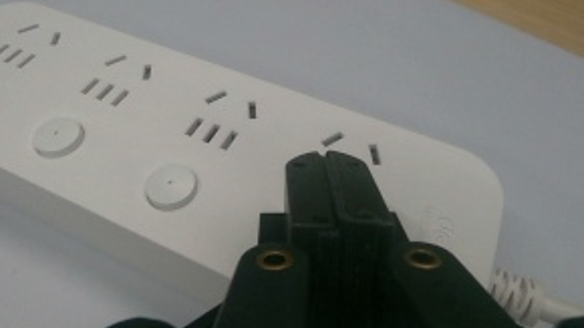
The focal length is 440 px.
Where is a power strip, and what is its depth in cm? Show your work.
Location: (135, 141)
Endpoints: (153, 275), (224, 70)
Size in pixels = sqrt((224 - 153)^2 + (275 - 70)^2) = 217 px
Real size: about 7.0 cm
Depth = focal length * real size / size in pixels = 440 * 7.0 / 217 = 14.2 cm
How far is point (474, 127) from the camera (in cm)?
17.7
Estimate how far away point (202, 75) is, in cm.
14.8
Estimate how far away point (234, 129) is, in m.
0.134
